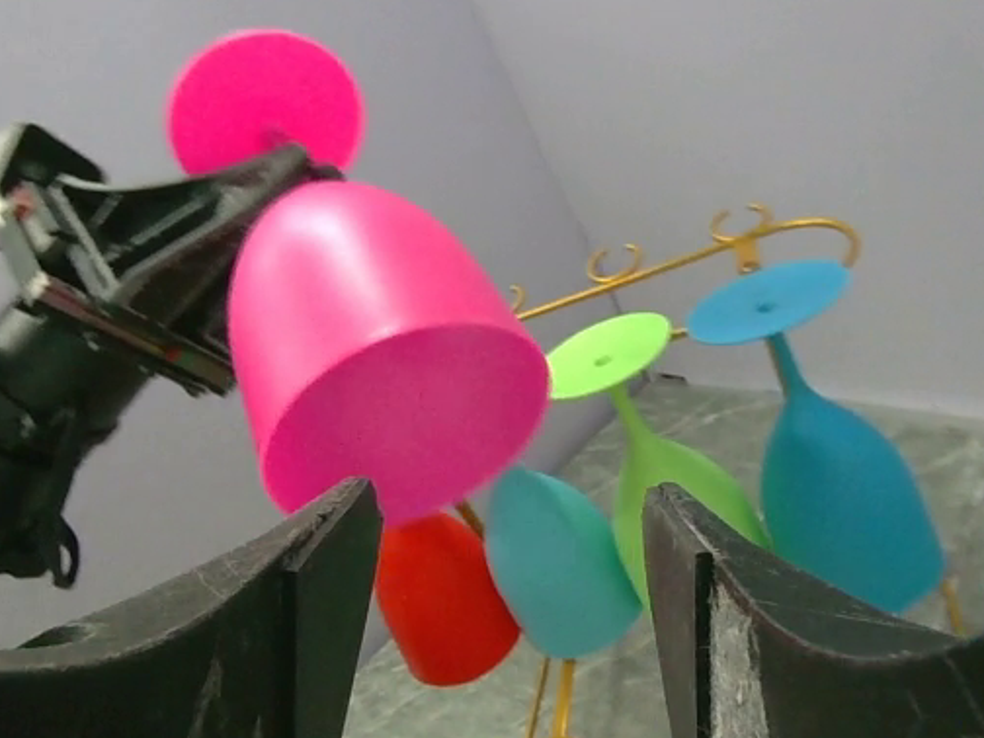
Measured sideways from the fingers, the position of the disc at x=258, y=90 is 4.0in to the left.
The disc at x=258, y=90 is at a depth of 11.2in.
